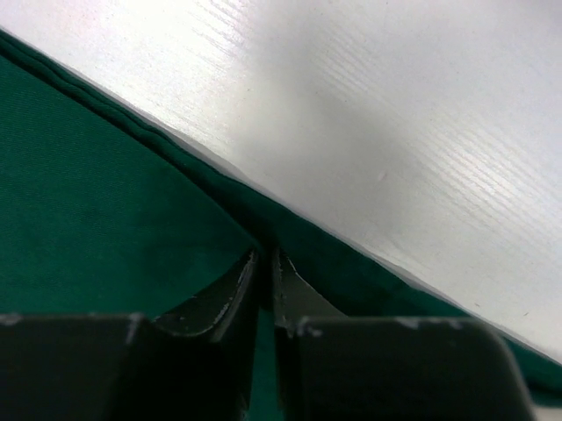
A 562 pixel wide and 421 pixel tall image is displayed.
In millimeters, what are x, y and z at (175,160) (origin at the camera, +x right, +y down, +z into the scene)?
(-41, -21, 134)

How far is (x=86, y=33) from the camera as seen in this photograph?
11.5 centimetres

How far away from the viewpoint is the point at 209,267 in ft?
0.506

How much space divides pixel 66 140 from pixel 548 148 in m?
0.186

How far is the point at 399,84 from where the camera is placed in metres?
0.122

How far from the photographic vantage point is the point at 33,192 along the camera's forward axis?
14.0 cm

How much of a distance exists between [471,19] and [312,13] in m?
0.053

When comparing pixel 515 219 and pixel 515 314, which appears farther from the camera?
pixel 515 314

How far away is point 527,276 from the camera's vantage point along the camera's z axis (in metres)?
0.159

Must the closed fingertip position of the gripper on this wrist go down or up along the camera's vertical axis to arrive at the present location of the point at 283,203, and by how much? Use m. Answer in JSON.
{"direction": "up", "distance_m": 0.021}

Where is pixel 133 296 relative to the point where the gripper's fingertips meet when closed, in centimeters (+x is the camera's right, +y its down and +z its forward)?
(-6.3, 2.1, 1.1)

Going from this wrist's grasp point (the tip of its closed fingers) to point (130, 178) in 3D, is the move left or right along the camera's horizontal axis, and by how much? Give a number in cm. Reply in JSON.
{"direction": "left", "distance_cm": 5.4}

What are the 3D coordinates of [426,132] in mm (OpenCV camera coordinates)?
(55, -31, 129)

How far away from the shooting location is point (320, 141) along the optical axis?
131 mm

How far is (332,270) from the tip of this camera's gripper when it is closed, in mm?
31

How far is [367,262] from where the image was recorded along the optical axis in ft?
0.506

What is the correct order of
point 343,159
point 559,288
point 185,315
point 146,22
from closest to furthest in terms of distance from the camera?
point 185,315
point 146,22
point 343,159
point 559,288

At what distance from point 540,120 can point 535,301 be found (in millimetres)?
90

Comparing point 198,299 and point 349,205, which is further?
point 349,205

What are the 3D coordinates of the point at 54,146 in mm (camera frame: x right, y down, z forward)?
(-87, -26, 132)

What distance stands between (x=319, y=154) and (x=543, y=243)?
4.30 inches

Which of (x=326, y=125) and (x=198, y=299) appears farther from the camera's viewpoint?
(x=326, y=125)

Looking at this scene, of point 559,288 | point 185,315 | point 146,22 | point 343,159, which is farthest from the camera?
point 559,288

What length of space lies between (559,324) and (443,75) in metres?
0.144

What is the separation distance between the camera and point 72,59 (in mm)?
119

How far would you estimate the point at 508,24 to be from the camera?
113 millimetres

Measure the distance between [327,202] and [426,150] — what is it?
0.141 feet
